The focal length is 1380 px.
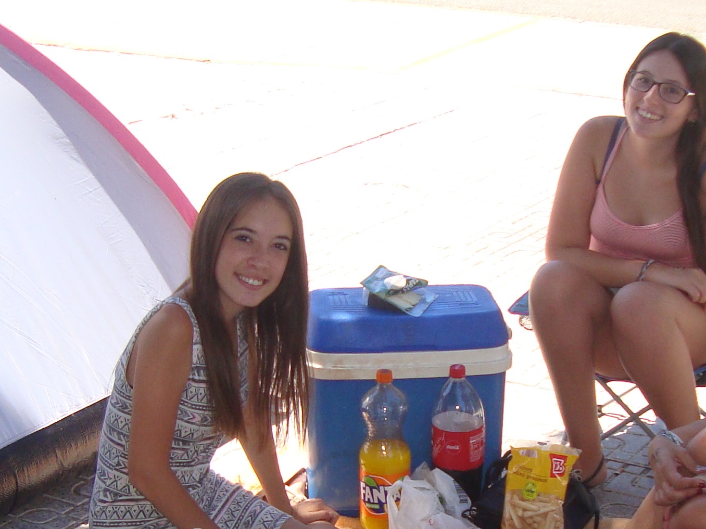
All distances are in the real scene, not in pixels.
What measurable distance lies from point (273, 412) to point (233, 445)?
3.53 ft

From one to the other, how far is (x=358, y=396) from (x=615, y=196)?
41.7 inches

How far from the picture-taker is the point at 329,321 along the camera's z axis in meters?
4.09

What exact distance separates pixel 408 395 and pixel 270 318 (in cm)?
74

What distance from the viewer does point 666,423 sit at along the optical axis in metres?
4.18

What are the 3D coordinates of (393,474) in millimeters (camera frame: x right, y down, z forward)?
(119, 614, 4005)

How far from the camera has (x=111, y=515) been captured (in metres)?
3.45

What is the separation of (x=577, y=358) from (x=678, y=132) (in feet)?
2.46

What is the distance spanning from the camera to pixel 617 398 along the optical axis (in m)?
4.43

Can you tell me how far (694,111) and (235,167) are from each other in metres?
3.70

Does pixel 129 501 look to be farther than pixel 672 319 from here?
No

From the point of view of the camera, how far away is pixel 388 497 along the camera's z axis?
13.0ft

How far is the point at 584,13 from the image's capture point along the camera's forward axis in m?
11.3

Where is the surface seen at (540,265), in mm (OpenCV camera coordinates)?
(596, 8, 4456)

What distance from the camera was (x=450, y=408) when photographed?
409 cm

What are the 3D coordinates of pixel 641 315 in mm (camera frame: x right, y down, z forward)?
(850, 155, 4128)

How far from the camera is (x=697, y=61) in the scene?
422cm

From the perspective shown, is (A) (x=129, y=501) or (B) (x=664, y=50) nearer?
(A) (x=129, y=501)

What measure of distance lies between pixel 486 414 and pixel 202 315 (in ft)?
3.76

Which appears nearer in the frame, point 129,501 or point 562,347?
point 129,501

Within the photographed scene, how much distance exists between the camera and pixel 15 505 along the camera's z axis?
4.16m
